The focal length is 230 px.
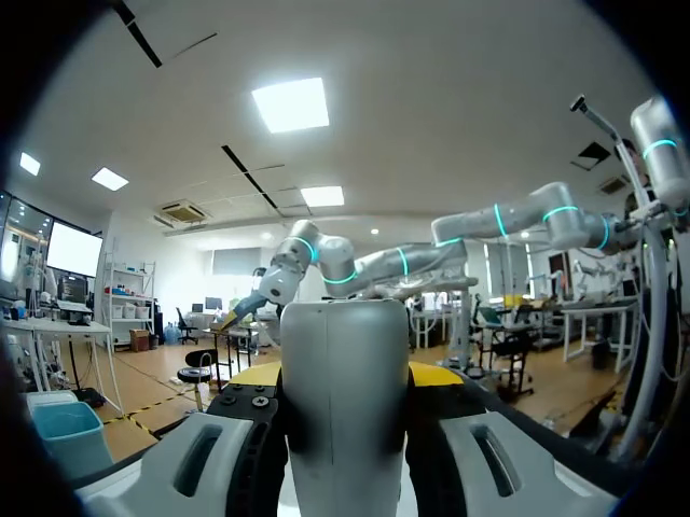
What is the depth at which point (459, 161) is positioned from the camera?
2.368 metres

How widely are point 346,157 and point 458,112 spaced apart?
53.78 inches

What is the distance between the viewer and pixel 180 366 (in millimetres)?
2434

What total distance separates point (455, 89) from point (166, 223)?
5130mm

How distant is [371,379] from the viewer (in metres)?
0.072

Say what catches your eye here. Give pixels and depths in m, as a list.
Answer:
- probe [345,400]: 0.070 m

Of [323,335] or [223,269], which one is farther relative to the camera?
[223,269]

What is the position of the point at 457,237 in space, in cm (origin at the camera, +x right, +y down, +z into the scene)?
(33.6, -9.1, 65.6)

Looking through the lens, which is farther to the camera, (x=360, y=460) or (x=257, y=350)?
(x=257, y=350)

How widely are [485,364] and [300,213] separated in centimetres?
381.1

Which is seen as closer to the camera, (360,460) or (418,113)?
(360,460)

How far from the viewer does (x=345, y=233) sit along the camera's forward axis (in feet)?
15.710

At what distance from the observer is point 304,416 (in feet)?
0.234

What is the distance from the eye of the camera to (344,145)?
87.17 inches

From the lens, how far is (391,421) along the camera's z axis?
7.2cm

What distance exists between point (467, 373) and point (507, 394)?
0.549 metres

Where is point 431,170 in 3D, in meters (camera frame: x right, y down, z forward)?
(1.059, -1.250, 2.654)

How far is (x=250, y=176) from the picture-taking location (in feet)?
8.594
